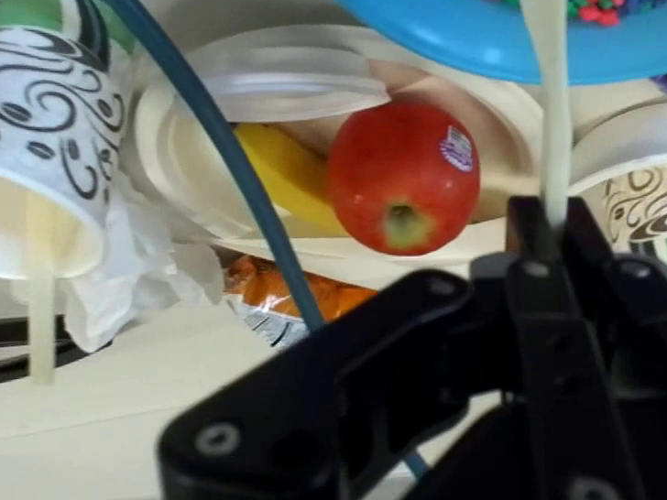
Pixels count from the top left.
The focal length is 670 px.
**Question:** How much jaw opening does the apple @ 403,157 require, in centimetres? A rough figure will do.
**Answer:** 7 centimetres

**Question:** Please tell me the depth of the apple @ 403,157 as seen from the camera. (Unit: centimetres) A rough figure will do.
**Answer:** 30 centimetres

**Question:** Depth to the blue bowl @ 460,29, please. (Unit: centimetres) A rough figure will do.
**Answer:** 22 centimetres

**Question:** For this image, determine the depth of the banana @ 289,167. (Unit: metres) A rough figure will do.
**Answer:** 0.35 metres

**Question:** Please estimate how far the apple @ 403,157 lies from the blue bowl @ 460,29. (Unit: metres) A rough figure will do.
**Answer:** 0.09 metres

